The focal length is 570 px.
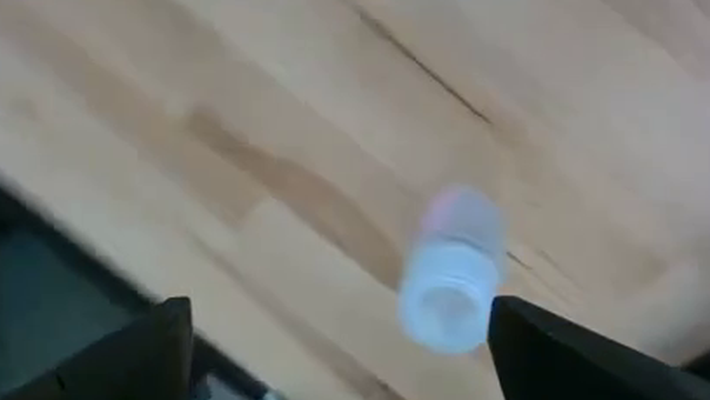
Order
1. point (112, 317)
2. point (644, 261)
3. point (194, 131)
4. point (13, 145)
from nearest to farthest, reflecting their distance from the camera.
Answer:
1. point (644, 261)
2. point (194, 131)
3. point (13, 145)
4. point (112, 317)

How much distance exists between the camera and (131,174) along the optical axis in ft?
0.859

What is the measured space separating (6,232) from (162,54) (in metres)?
0.154

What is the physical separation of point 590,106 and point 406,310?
0.305 ft

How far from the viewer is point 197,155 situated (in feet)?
0.812

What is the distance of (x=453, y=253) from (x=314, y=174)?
0.073 m

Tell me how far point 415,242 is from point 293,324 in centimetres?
7.9

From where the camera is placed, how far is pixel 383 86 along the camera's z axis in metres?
0.215

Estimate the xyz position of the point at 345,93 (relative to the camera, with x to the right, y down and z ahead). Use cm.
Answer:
(-0.4, -4.1, 21.9)

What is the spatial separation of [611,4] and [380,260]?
0.126 metres

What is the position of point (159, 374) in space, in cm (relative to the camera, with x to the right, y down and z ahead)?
(-2.9, 2.6, 8.0)

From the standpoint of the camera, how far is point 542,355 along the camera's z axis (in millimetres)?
91

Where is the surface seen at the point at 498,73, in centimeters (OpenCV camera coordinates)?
(4.9, -4.3, 20.3)

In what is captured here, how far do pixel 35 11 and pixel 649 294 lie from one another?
27.8cm

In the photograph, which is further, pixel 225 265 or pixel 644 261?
pixel 225 265

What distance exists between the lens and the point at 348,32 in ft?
0.685

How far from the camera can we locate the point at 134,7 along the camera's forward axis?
22.3 cm

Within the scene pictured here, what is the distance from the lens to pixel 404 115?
0.714ft

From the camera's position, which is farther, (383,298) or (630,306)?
(383,298)

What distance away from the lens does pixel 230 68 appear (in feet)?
0.743

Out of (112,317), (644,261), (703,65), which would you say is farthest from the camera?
(112,317)

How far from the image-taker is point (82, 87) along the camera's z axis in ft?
0.810

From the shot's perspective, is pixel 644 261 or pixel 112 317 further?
pixel 112 317
